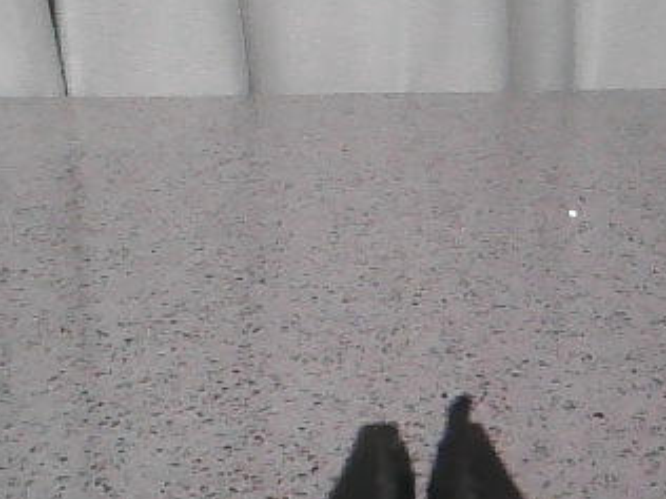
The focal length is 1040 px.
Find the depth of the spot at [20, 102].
24.3in.

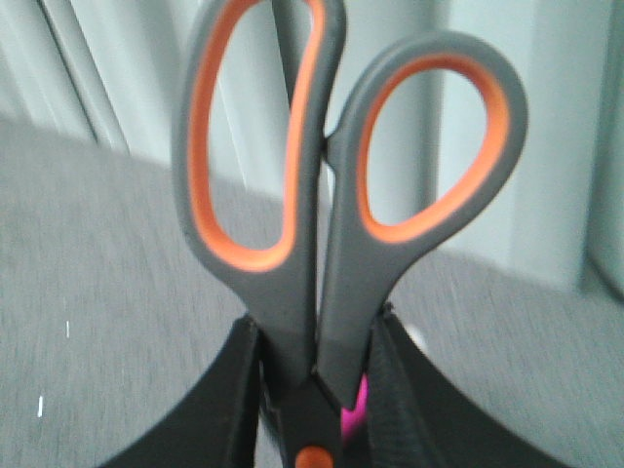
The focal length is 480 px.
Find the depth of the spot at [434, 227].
4.8in.

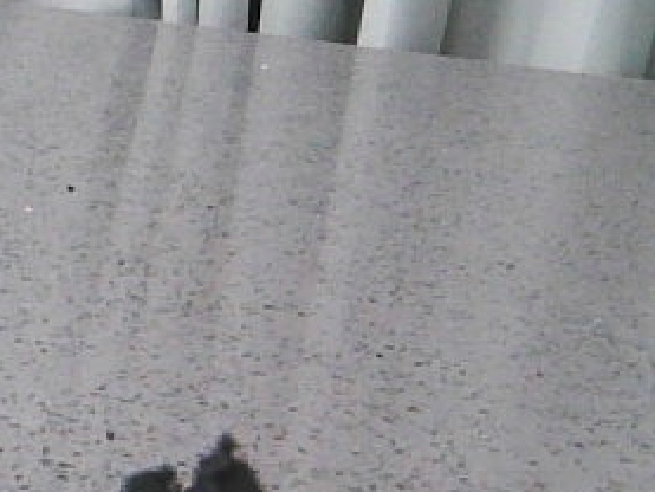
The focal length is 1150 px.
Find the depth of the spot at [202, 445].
10.9in.

